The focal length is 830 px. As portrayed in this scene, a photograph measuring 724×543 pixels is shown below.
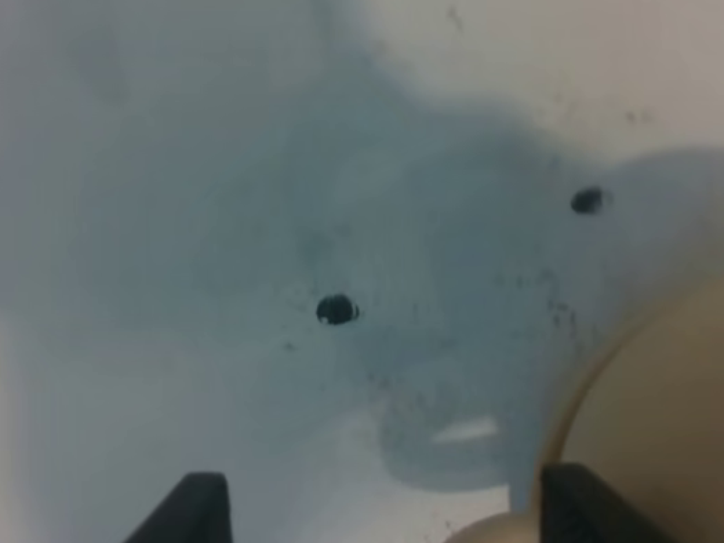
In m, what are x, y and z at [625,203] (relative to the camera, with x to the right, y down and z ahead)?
(0.054, -0.014, 0.172)

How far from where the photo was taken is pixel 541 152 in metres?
0.173

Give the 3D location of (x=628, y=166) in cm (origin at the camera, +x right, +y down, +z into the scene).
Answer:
(5.4, -2.1, 17.2)

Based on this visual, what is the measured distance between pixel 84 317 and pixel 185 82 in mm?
54

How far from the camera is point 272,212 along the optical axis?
176 millimetres

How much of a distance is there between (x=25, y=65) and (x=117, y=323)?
57mm

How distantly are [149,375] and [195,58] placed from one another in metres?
0.067

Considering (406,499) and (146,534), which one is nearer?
(146,534)

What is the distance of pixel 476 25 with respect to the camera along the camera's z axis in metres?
0.172

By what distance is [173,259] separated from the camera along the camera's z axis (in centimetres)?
17.8

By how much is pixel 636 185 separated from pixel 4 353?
138 millimetres

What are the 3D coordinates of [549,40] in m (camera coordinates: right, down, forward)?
(0.038, -0.047, 0.171)

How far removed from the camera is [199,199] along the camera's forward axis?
17.7cm

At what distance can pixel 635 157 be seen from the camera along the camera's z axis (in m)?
0.172

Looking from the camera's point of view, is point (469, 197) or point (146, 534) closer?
point (146, 534)

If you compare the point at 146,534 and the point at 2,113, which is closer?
the point at 146,534

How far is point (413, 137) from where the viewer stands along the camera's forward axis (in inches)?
6.84

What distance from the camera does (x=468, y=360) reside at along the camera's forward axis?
0.176 m

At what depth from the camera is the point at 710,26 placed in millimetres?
170

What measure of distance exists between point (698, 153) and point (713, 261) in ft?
0.073

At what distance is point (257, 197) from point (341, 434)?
0.053 meters
